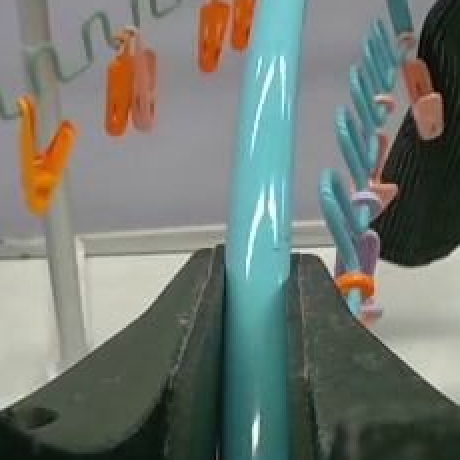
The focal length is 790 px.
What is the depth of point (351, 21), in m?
0.81
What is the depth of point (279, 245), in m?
0.13
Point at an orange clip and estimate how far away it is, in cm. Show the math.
Location: (39, 167)
Edge pixels: (20, 156), (68, 154)
Size in the image = sqrt((68 - 20)**2 + (156 - 154)**2) = 48 px
Actual size ~ 3.0 cm
Distance from the camera = focal length * actual size / size in the image = 790 * 3.0 / 48 = 49.4 cm
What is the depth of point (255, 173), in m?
0.14
